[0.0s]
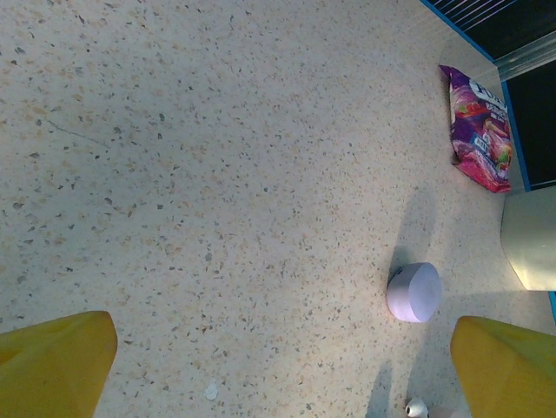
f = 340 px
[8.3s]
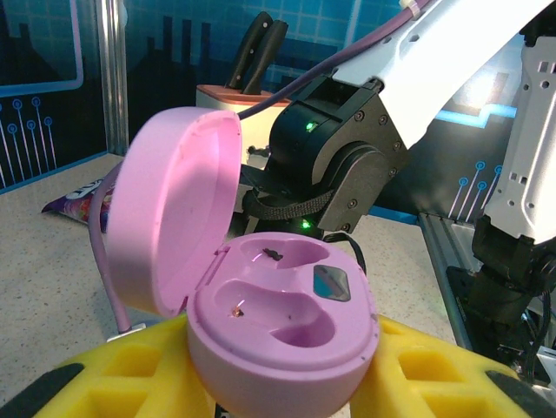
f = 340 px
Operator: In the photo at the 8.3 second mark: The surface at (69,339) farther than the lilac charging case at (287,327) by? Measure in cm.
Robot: That's about 24.9 centimetres.
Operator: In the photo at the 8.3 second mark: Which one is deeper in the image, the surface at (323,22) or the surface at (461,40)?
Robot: The farther one is the surface at (323,22).
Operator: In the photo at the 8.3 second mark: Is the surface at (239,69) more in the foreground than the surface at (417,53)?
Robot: no
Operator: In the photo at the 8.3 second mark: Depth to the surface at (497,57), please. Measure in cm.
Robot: 58.4 centimetres from the camera.
